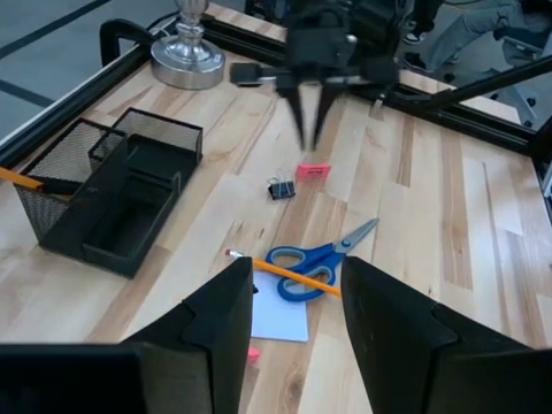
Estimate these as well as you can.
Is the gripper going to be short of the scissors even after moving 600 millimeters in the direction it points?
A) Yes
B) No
B)
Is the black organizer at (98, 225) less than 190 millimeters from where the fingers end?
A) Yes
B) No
B)
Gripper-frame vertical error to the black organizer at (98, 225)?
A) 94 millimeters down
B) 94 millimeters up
A)
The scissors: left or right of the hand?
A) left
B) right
B)
